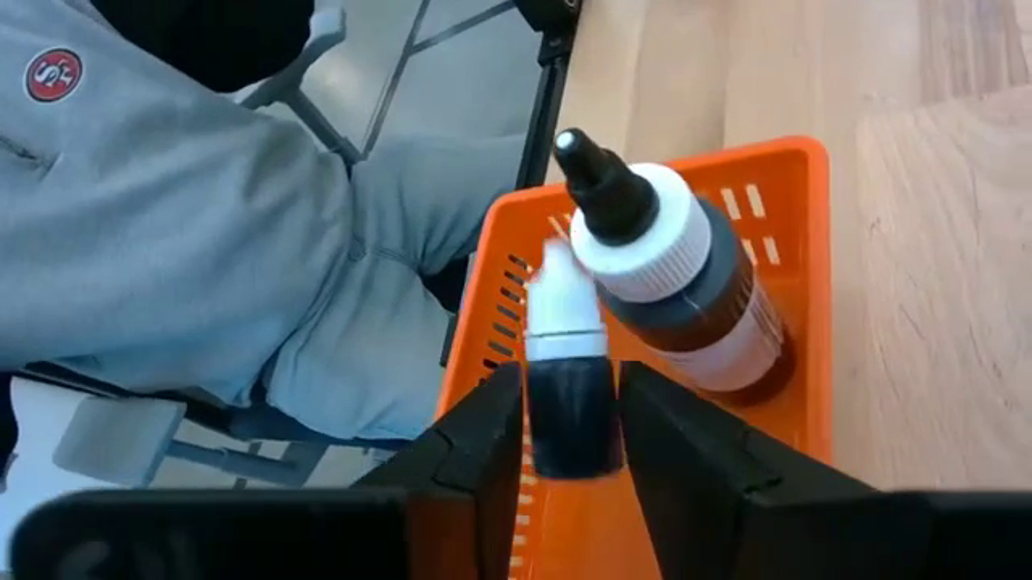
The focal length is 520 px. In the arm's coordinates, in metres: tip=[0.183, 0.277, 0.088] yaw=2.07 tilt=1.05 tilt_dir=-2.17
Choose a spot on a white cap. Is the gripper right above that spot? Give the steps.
White cap: pixel (563, 303)
Spot straight below the gripper: (721, 458)
Gap right in the image ≈ 0.010 m (measured parallel to the ground, though from here the point appears left of the landing spot)
Gap up in the image ≈ 0.008 m
Image right, in the arm's axes = (cos(yaw), sin(yaw)) = (cos(2.07), sin(2.07)) = (-0.479, 0.878)
Image up, in the arm's axes = (-sin(yaw), cos(yaw)) = (-0.878, -0.479)
Move = gap right × image right + gap up × image up = 0.010 × (-0.479, 0.878) + 0.008 × (-0.878, -0.479) = (-0.012, 0.005) m
Goal = tip + move = (0.183, 0.277) + (-0.012, 0.005) = (0.171, 0.282) m
Length of the move = √((-0.012)² + 0.005²) = 0.013 m
Lined up (within 0.02 m)? 0.013 < 0.02, so yes
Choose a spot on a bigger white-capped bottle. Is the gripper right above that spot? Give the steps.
Bigger white-capped bottle: pixel (678, 290)
Spot straight below the gripper: (721, 458)
Gap right in the image ≈ 0.023 m (measured parallel to the ground, though from here the point appears left of the landing spot)
Gap up in the image ≈ 0.018 m
Image right, in the arm's axes = (cos(yaw), sin(yaw)) = (cos(2.07), sin(2.07)) = (-0.479, 0.878)
Image up, in the arm's axes = (-sin(yaw), cos(yaw)) = (-0.878, -0.479)
Move = gap right × image right + gap up × image up = 0.023 × (-0.479, 0.878) + 0.018 × (-0.878, -0.479) = (-0.027, 0.012) m
Goal = tip + move = (0.183, 0.277) + (-0.027, 0.012) = (0.156, 0.289) m
Length of the move = √((-0.027)² + 0.012²) = 0.030 m
Lined up (within 0.02 m)? 0.030 ≥ 0.02, so no
